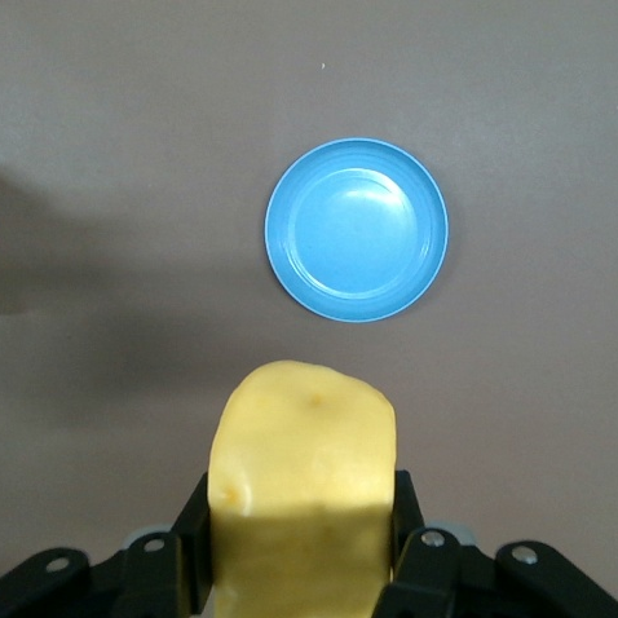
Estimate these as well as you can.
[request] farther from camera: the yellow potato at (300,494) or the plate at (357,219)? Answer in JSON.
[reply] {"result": "plate"}
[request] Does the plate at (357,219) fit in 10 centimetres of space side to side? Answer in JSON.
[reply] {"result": false}
